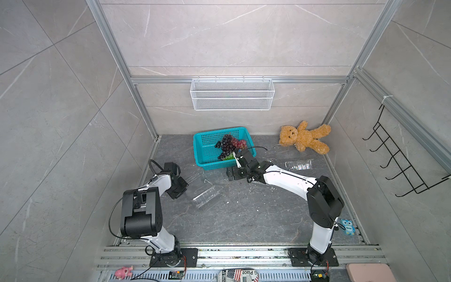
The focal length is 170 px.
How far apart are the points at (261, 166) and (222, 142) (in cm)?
47.9
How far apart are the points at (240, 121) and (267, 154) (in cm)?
29.3
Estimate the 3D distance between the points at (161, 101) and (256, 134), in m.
0.675
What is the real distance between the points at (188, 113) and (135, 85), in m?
0.329
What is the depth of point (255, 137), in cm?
122.5
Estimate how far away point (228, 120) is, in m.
1.174
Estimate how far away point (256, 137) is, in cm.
122.4
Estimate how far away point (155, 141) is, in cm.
126.5
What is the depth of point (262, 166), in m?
0.665
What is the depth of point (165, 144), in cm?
118.0
